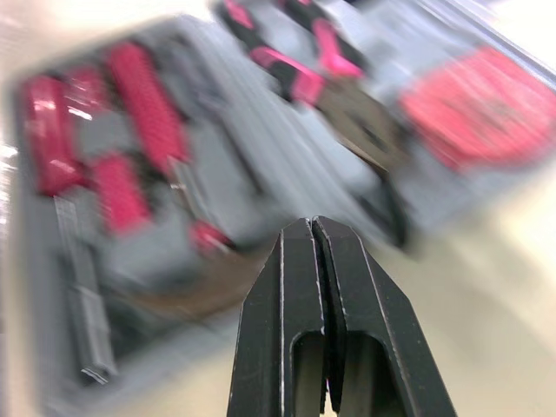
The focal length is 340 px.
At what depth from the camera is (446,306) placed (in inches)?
4.92

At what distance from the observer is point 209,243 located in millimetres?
137

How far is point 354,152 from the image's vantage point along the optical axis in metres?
0.144

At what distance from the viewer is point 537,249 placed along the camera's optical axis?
0.129 metres

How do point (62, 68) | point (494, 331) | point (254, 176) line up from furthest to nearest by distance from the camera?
point (62, 68)
point (254, 176)
point (494, 331)

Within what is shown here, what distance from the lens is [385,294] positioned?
0.210 feet

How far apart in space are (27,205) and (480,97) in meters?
0.213

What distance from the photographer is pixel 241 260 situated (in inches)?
5.24

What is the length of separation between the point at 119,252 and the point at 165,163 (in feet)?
0.149

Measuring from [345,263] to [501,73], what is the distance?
0.136 meters

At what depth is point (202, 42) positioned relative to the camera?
0.202 meters

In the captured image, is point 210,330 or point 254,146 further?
point 254,146

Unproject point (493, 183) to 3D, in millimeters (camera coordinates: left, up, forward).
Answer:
(-89, 10, 138)

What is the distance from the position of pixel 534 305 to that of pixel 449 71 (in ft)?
0.344

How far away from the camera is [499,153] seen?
0.131 m

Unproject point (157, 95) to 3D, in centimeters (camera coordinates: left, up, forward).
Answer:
(6.5, 6.1, 18.4)

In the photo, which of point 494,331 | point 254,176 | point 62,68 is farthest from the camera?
point 62,68

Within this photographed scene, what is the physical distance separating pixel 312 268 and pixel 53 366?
0.118 m

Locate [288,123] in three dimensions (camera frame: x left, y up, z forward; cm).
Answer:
(-0.6, 4.0, 16.2)

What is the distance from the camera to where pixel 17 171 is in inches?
6.81

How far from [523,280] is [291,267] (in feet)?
0.356

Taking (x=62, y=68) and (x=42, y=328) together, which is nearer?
(x=42, y=328)

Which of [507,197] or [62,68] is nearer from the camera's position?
[507,197]
